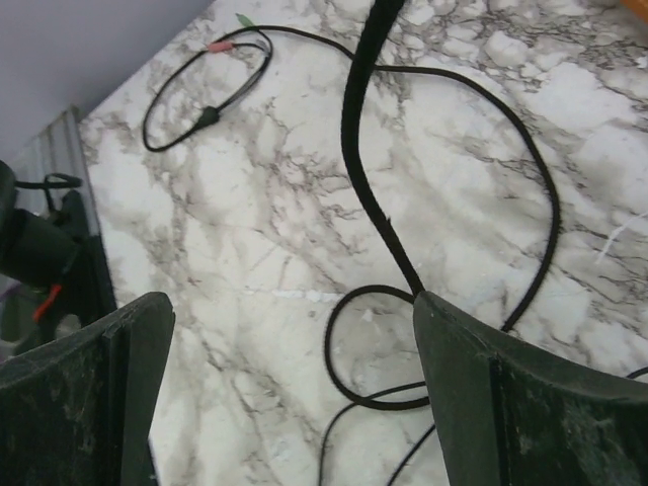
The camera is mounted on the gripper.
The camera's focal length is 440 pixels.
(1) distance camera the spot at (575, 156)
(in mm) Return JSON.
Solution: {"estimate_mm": 259}
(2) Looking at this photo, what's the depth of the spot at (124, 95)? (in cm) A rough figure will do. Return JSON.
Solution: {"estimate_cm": 56}
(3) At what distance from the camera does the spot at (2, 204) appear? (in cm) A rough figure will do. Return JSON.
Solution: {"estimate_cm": 35}
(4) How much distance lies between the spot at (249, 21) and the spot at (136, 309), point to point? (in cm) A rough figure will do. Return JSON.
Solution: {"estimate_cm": 46}
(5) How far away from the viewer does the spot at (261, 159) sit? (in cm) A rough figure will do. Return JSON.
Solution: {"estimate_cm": 38}
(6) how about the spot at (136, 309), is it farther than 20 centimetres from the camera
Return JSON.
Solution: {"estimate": false}
